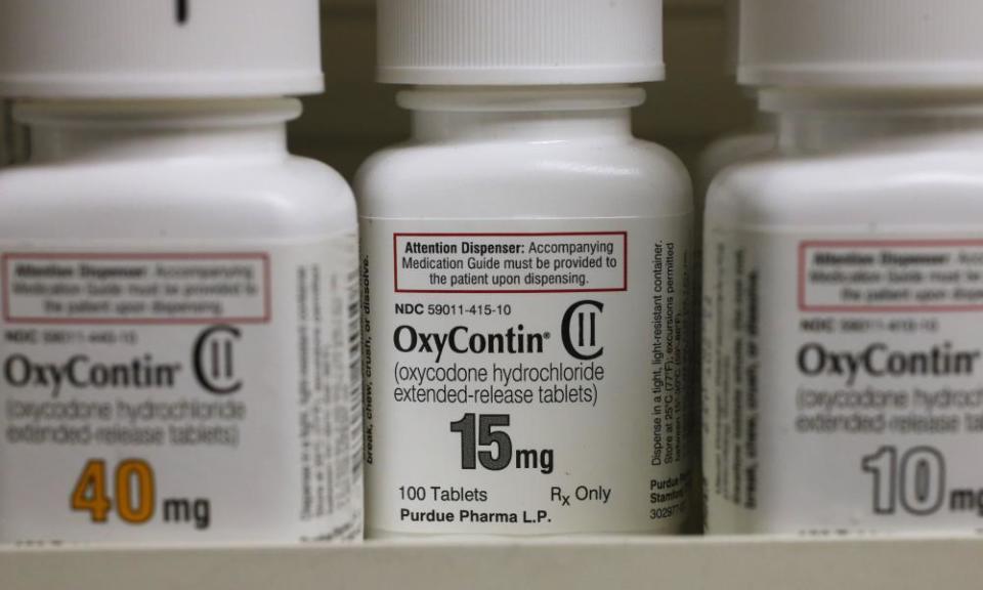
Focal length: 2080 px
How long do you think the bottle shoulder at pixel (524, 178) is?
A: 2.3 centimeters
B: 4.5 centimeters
B: 4.5 centimeters

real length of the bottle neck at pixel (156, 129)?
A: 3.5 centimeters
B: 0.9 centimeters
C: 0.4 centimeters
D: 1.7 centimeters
A: 3.5 centimeters

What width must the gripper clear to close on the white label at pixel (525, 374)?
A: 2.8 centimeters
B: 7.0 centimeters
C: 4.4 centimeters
C: 4.4 centimeters

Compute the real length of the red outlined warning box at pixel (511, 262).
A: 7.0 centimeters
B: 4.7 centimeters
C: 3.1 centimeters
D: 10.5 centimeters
C: 3.1 centimeters

